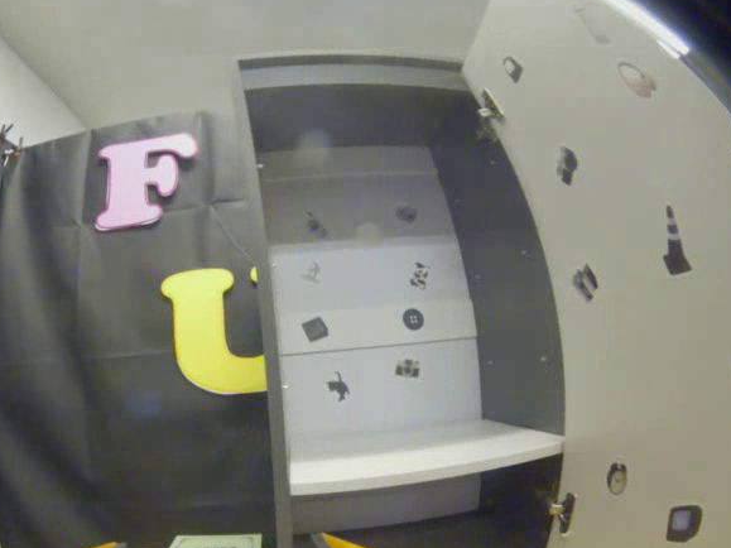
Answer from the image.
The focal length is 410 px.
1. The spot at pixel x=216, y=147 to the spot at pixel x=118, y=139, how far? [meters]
0.336
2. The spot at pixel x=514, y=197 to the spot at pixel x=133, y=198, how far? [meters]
0.937
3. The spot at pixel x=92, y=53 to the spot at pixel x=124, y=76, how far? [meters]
0.314
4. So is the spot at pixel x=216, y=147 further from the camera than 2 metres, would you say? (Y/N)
N.
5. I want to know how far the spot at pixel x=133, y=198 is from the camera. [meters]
0.963
